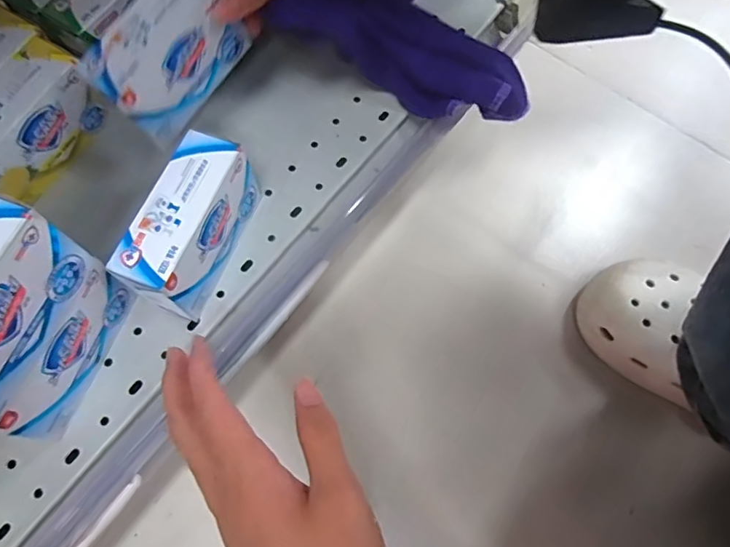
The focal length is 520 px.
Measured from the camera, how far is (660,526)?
44.0cm

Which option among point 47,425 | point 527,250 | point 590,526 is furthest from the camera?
point 527,250

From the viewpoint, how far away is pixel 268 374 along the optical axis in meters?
0.466

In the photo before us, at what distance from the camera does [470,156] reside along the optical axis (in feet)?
1.770

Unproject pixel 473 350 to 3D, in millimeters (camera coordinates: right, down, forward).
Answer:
(101, 72, 482)

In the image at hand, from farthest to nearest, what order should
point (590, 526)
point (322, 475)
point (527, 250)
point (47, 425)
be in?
point (527, 250)
point (590, 526)
point (47, 425)
point (322, 475)

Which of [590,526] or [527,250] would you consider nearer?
[590,526]

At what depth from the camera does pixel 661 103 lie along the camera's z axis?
1.908 feet

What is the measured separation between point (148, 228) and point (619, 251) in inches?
17.68

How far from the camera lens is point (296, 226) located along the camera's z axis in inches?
13.90

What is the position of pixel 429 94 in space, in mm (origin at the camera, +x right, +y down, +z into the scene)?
(45, -126, 364)

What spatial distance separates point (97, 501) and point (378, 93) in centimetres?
32.8

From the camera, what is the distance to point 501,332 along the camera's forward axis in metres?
0.486

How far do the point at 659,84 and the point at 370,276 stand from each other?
391 mm

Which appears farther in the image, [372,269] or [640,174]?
[640,174]

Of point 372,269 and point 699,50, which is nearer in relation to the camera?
point 372,269

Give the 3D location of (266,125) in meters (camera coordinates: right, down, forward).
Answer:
(-0.071, -0.108, 0.375)

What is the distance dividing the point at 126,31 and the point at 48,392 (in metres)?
0.206

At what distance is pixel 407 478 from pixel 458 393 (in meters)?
0.088

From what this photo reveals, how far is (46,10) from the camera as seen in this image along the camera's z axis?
33.5 centimetres

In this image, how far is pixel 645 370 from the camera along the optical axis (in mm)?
455

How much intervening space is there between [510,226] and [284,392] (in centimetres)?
27.7

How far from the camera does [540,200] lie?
1.776 ft
